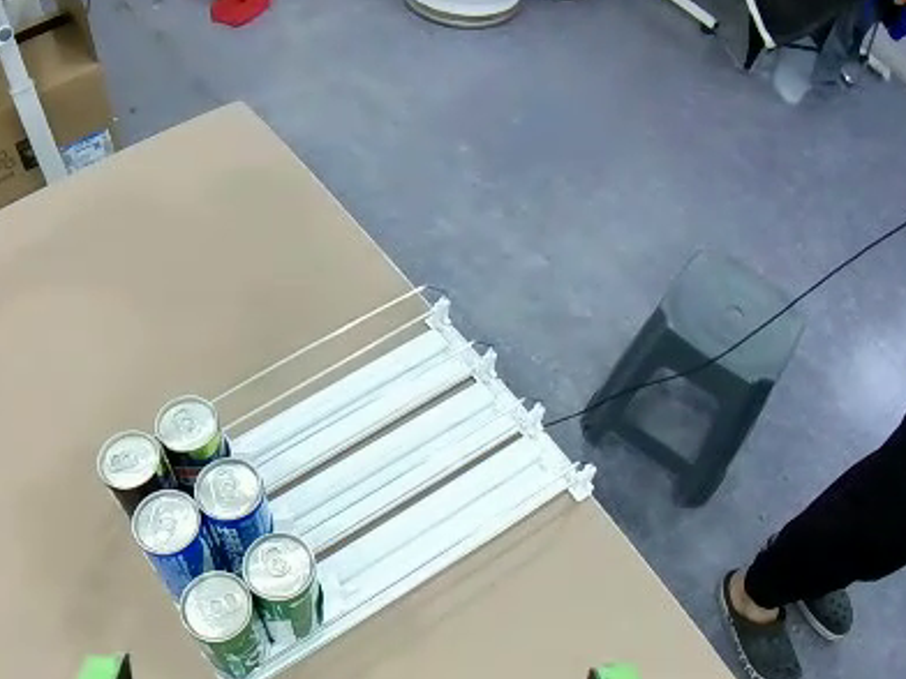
<question>Ignore everything else; how wide is the green can at (278, 571)? Use a full sentence.</question>
<answer>For the green can at (278, 571), the width is 1.9 in.</answer>
